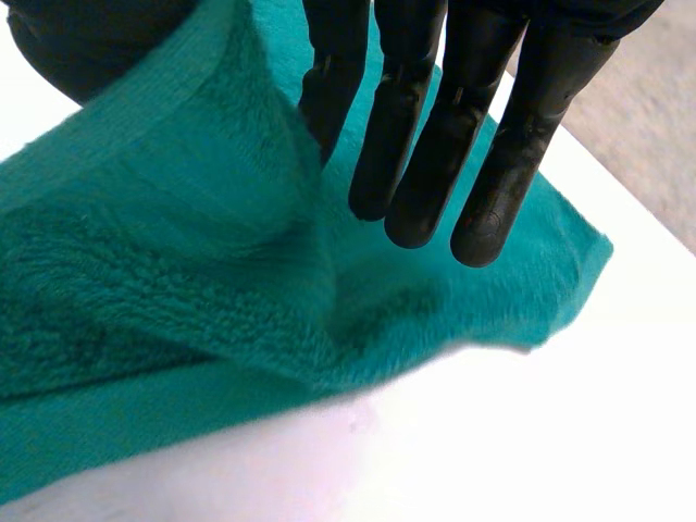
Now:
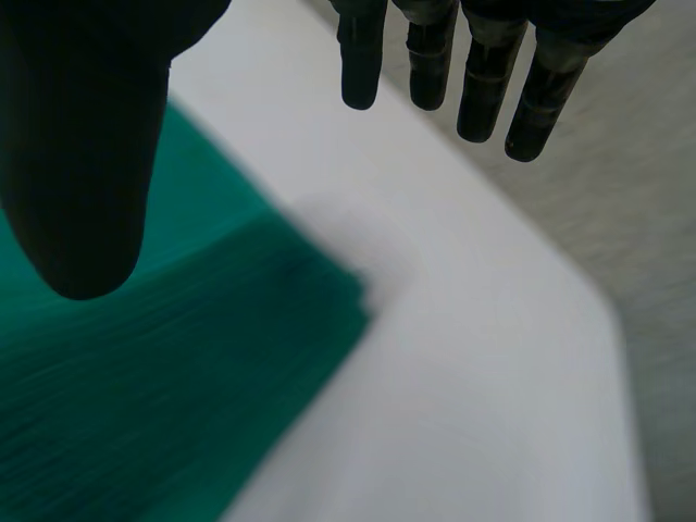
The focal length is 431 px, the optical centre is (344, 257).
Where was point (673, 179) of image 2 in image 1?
out of view
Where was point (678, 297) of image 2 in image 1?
out of view
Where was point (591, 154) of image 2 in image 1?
out of view
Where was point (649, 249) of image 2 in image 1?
out of view
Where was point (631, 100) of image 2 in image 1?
out of view
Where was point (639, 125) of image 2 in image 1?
out of view
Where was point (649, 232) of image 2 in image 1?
out of view
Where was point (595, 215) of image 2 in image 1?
out of view
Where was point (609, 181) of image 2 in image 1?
out of view
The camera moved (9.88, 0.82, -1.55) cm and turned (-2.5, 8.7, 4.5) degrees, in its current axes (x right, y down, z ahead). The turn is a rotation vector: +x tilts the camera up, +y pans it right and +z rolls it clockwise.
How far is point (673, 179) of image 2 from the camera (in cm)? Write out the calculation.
Same point in image 1: out of view, so can't triangulate
Depth by eye ≈ 50.7 cm
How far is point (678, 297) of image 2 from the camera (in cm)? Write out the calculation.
Same point in image 1: out of view, so can't triangulate
Depth by eye ≈ 55.6 cm
